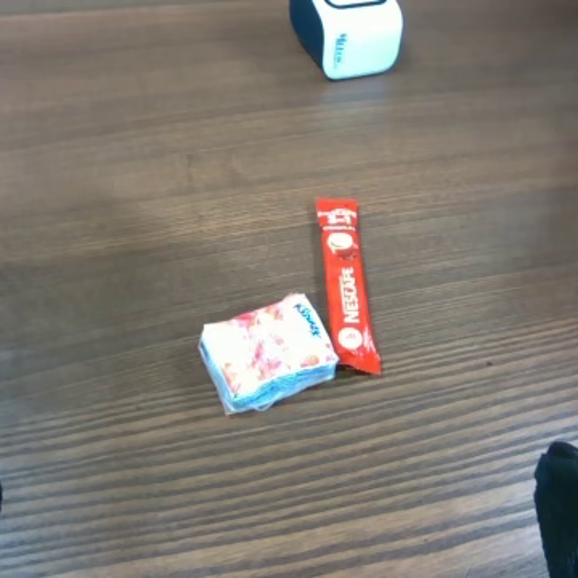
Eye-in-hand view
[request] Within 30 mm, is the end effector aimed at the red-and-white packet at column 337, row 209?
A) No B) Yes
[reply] A
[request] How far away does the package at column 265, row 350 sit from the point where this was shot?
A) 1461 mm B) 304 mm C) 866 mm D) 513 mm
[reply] B
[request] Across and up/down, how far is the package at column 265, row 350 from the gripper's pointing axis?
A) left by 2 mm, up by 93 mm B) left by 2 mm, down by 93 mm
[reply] B
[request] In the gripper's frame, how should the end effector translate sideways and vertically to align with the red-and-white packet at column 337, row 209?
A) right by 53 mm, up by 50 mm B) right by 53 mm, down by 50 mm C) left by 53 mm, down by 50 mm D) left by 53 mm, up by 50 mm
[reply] B
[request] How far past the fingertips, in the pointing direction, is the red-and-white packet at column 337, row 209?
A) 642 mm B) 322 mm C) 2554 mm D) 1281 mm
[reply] B
